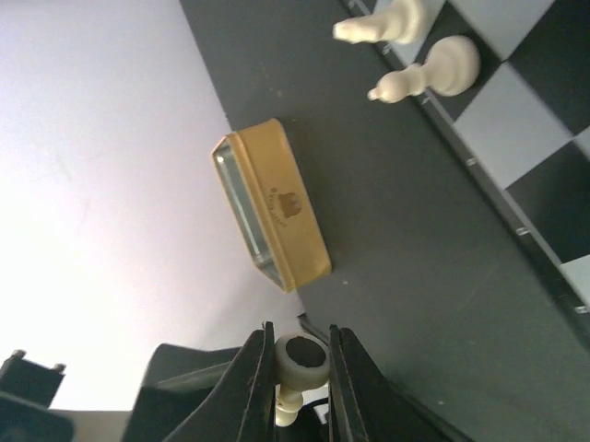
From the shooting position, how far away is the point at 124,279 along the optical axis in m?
0.621

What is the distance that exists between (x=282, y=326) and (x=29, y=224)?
0.471 metres

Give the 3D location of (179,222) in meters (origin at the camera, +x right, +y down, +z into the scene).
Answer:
(-0.201, 0.000, 0.648)

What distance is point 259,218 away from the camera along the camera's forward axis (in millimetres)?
365

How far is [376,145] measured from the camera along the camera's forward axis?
8.87 inches

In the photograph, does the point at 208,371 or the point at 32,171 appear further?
the point at 32,171

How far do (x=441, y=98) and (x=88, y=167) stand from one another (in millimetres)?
625

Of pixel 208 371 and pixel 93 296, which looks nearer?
pixel 208 371

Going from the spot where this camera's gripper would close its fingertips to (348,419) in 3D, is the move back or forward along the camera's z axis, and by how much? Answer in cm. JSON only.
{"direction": "back", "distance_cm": 3.8}

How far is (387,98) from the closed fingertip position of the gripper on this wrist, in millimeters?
84

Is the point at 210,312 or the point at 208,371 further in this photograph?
the point at 210,312

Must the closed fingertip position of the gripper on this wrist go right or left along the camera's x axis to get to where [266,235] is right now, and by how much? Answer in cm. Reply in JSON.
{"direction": "left", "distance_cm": 2.7}

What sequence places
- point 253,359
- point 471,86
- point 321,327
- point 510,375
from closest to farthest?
1. point 253,359
2. point 471,86
3. point 510,375
4. point 321,327

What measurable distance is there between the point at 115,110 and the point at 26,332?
39.9cm

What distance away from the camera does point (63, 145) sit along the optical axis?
607 millimetres

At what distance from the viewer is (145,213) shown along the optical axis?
2.080ft

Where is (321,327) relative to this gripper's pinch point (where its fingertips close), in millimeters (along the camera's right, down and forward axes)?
(44, 133, 472)

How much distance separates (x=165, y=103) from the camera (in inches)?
25.63

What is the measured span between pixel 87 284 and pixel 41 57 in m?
0.394

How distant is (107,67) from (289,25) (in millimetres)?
500

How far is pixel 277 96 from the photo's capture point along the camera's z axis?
0.349 m

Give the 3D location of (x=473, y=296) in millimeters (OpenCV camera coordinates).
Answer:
(99, 41, 195)

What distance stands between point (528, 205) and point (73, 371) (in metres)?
0.697

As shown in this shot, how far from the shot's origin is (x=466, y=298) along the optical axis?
202 millimetres

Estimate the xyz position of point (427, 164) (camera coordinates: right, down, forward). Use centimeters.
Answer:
(7.1, -3.0, 18.9)

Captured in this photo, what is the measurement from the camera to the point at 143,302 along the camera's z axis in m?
0.628

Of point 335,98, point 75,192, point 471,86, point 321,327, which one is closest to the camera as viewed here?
point 471,86
